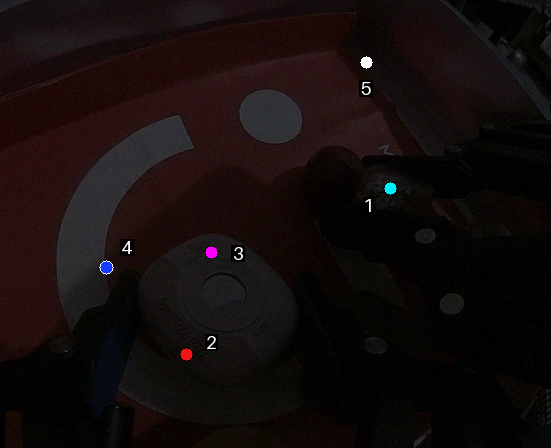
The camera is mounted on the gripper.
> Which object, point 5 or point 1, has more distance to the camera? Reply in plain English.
Point 5.
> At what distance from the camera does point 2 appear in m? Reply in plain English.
Its depth is about 0.092 metres.
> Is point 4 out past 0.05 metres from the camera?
Yes
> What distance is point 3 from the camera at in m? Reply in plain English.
Around 0.108 metres.
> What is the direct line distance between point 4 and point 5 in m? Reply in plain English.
About 0.188 metres, straight-line.
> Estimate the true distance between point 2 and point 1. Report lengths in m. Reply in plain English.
About 0.095 metres apart.
